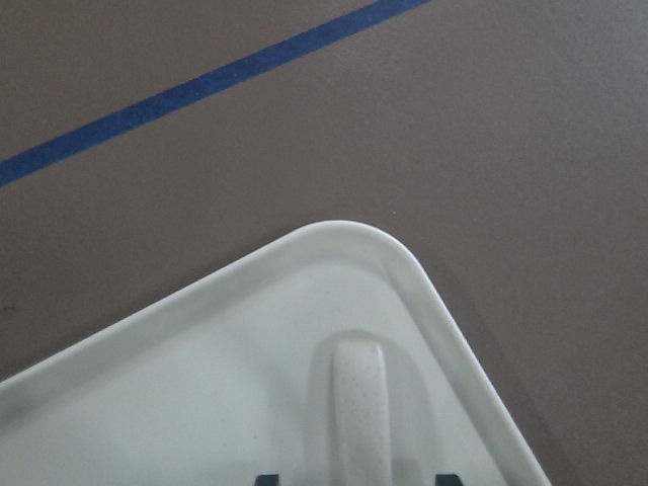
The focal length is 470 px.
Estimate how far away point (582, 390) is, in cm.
17.4
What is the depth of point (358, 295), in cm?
17.6
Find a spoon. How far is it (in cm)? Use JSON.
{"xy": [357, 405], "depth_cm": 16.3}
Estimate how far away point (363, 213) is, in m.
0.186
